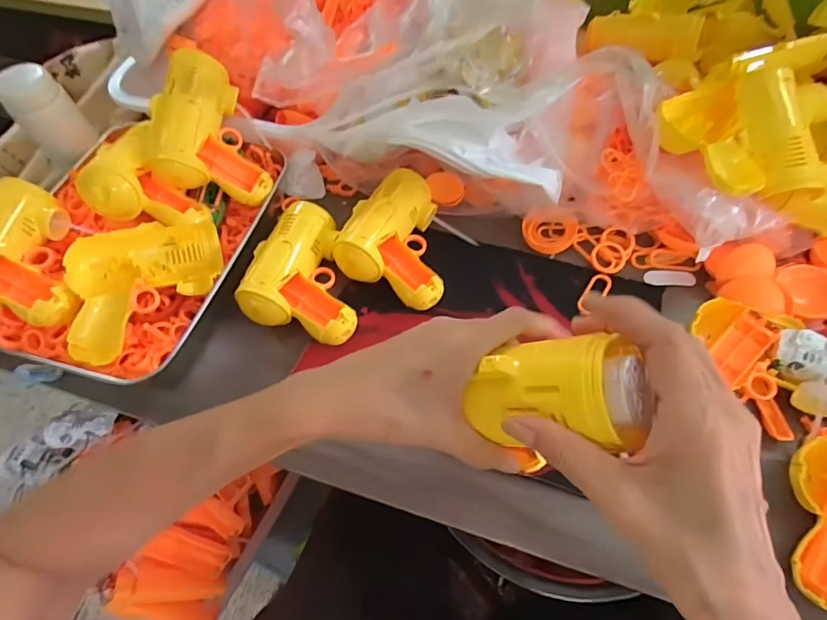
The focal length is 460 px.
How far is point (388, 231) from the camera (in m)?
0.449
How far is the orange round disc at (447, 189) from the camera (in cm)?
51.7
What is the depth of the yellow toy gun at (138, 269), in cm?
43.0
